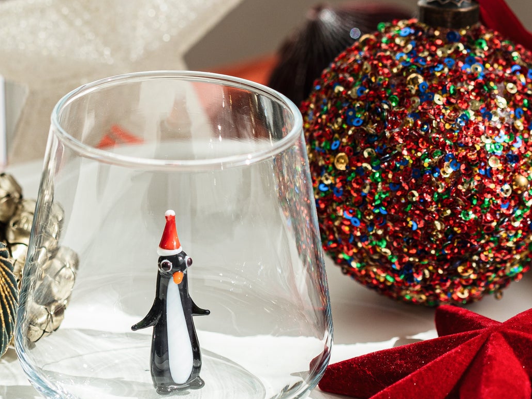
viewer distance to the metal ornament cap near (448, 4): 51.9 centimeters
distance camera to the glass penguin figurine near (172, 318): 48.0 centimeters
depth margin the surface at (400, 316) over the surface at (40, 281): 7.9 centimeters
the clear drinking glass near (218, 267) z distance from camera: 48.9 centimeters
